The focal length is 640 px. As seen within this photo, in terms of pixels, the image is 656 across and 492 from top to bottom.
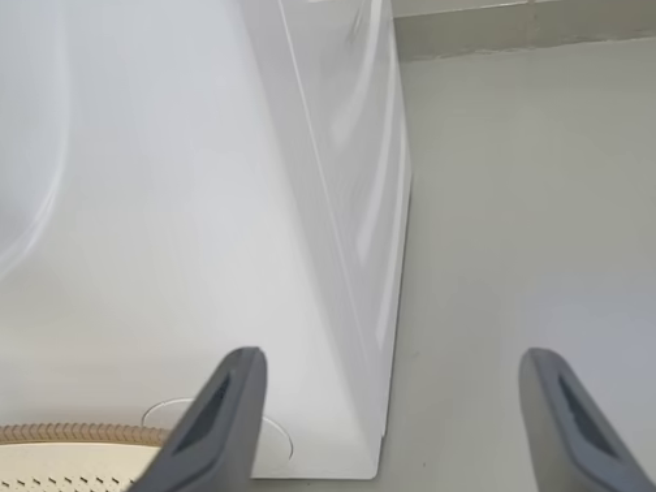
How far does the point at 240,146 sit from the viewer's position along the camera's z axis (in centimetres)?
26.9

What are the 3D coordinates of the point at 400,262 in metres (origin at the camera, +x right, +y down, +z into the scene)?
(0.069, 0.016, 0.595)

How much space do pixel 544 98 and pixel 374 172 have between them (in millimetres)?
465

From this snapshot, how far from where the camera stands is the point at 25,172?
1.038ft

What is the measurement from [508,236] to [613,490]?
0.603 metres

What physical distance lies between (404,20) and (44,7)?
0.728 m

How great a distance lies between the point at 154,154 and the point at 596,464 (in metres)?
0.240

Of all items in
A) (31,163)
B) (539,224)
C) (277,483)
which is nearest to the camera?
(31,163)

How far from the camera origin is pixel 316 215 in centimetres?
31.4

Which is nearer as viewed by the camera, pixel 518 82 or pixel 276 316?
pixel 276 316

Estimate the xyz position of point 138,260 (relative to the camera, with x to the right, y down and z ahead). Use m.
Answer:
(-0.094, 0.008, 0.324)

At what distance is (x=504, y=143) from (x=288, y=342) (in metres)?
0.521

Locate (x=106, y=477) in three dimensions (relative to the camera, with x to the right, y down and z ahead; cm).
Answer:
(-13.8, 14.6, 40.3)

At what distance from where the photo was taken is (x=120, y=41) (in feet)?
0.806

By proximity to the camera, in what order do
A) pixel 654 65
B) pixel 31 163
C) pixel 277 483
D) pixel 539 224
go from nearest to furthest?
pixel 31 163
pixel 277 483
pixel 539 224
pixel 654 65

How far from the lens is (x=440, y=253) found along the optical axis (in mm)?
649

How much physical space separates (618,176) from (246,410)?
2.305 feet

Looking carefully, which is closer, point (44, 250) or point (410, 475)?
point (44, 250)

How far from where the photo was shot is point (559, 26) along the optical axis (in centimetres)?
90.4

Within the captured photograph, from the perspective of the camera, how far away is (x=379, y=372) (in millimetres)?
468

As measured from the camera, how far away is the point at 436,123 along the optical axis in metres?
0.847

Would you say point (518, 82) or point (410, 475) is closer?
point (410, 475)

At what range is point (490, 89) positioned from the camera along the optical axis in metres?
0.894
